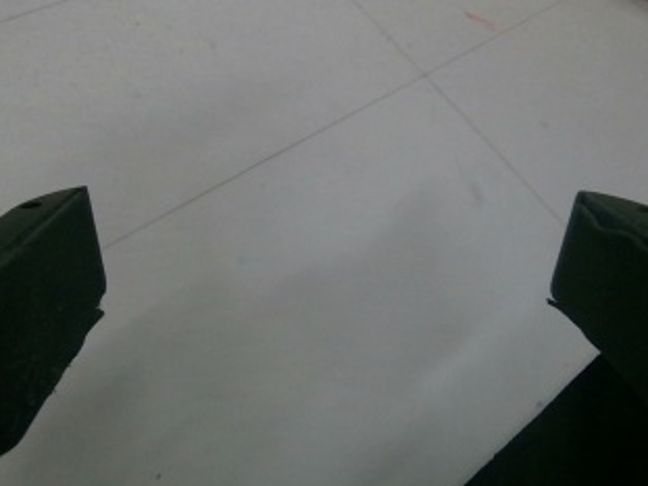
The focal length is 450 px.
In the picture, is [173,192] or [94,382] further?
[173,192]

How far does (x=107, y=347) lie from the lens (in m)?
0.111

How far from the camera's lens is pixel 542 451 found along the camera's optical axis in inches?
4.77

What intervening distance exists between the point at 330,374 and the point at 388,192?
0.060 m

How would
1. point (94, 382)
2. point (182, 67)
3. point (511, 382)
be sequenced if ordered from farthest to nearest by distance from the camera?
1. point (182, 67)
2. point (511, 382)
3. point (94, 382)

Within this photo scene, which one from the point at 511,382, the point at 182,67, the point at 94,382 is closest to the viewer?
the point at 94,382

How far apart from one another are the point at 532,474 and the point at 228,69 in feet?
0.499

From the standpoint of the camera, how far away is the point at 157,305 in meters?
0.118

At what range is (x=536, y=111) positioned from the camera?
169 millimetres

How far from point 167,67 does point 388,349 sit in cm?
11.6

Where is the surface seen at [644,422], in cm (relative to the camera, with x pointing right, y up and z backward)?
(8.8, -5.0, -12.9)

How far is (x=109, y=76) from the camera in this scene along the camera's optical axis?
0.475ft

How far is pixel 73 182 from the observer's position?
0.420 ft

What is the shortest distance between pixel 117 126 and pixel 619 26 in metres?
0.206

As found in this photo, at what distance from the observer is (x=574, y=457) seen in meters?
0.122

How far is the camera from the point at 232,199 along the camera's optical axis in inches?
5.31

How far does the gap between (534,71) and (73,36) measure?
16.9 centimetres

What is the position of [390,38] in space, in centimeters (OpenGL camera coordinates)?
(2.5, 7.8, -17.3)

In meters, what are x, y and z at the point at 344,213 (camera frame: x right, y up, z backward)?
(0.006, 0.009, -0.140)

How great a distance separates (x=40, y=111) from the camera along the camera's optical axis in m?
0.135

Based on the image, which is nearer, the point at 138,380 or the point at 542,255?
the point at 138,380

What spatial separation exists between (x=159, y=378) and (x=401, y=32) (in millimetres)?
150

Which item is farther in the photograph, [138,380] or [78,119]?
[78,119]
